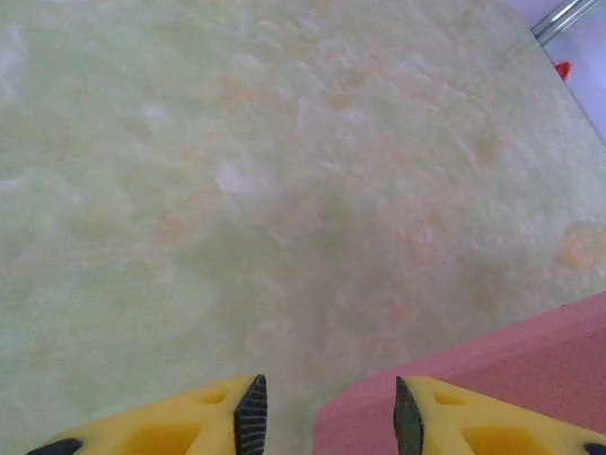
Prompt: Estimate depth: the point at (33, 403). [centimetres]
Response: approximately 13.4cm

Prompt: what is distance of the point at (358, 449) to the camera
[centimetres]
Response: approximately 15.4cm

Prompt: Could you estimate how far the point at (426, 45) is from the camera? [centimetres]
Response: approximately 41.9cm

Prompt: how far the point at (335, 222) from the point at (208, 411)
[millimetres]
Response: approximately 173mm

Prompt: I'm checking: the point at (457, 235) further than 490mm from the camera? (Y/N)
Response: N

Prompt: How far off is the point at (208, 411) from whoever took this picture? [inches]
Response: approximately 2.9in

